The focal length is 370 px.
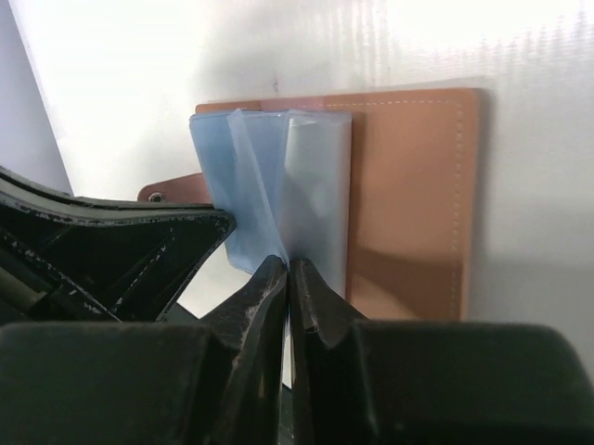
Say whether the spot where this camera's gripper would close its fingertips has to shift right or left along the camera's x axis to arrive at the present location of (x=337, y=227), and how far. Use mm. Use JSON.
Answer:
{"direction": "right", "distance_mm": 19}

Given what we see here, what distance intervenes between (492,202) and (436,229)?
0.021m

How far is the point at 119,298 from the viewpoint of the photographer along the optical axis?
16.8 cm

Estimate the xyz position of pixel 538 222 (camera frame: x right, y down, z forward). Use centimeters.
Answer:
(6.7, 0.1, 9.9)

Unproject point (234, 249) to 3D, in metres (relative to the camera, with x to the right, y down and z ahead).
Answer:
(-0.034, 0.017, 0.205)

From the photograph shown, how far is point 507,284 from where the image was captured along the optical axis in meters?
0.111

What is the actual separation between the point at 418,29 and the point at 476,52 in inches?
0.76

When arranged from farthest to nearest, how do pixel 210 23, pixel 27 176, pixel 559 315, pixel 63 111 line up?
pixel 27 176, pixel 63 111, pixel 210 23, pixel 559 315

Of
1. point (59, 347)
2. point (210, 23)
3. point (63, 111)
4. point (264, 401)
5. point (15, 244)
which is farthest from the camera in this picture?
point (63, 111)

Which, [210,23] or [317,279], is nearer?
[317,279]

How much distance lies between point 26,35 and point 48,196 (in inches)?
19.81

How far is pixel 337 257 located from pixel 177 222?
0.085 meters

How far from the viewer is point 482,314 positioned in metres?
0.120

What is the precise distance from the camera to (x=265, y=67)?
0.161m

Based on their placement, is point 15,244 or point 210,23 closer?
point 15,244

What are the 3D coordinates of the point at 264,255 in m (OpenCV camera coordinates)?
(-0.015, 0.017, 0.176)

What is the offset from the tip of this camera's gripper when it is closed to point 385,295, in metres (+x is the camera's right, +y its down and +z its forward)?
(0.040, 0.012, -0.001)

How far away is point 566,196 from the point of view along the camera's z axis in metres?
0.092

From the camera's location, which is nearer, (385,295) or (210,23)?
(385,295)

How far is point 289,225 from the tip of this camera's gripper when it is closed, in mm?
18

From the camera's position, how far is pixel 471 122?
104mm

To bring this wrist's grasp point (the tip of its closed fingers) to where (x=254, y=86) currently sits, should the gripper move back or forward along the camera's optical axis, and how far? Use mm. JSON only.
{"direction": "forward", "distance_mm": 22}

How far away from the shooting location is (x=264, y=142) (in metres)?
0.142

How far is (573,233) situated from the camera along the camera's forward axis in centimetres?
9.4

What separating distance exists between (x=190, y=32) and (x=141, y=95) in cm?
9.5

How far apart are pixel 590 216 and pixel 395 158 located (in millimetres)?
56

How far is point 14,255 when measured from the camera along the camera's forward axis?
0.443 ft
